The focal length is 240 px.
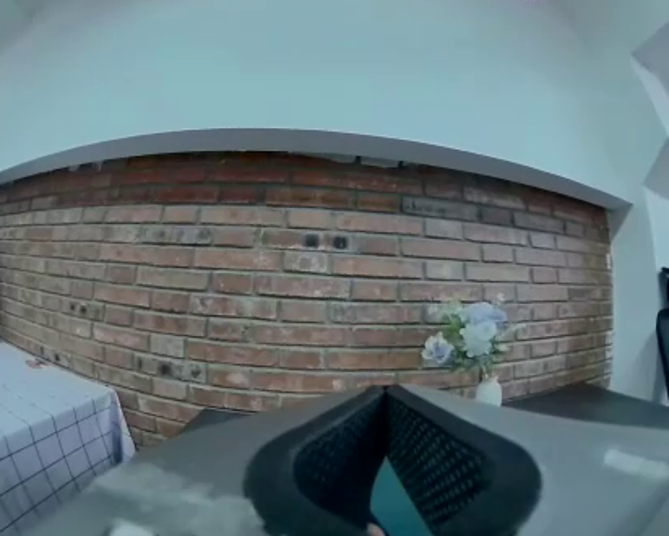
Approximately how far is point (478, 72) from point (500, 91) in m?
0.089

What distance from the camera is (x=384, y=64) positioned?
0.517 metres

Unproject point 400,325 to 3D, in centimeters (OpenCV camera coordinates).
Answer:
(16.3, 14.7, 59.2)

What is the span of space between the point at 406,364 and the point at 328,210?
0.443 meters

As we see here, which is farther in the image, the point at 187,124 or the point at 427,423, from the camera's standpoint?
the point at 187,124

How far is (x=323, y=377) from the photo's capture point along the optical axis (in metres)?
0.581

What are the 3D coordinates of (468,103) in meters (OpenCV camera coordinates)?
(0.338, -0.438, 0.505)

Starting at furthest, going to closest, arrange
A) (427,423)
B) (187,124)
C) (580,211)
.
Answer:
(580,211), (187,124), (427,423)

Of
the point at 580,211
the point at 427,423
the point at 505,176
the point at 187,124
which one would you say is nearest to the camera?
the point at 427,423

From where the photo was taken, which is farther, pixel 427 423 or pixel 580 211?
pixel 580 211

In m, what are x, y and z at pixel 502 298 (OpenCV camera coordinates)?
(0.468, 0.089, 0.588)

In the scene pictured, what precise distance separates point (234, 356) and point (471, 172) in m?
0.794

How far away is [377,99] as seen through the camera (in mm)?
508

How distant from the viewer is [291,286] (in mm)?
605

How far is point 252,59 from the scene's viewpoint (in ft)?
1.728

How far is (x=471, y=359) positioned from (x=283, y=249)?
19.67 inches

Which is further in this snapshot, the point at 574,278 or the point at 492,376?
the point at 574,278

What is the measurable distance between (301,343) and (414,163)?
575 millimetres

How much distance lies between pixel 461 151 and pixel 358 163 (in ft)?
0.904

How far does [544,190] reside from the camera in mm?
627

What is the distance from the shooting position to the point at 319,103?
0.509 metres

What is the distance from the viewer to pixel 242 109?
51.2cm

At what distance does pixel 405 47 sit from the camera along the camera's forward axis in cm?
52.3
